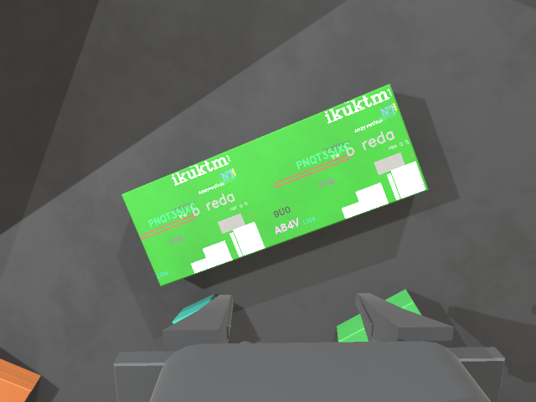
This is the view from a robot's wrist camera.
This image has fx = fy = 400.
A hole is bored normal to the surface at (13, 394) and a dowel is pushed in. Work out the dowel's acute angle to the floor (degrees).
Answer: 74
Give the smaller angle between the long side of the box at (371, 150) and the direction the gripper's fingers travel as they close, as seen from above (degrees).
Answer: 22
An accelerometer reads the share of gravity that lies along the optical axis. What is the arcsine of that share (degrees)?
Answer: 79
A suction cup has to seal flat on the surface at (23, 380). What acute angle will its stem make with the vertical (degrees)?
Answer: 90
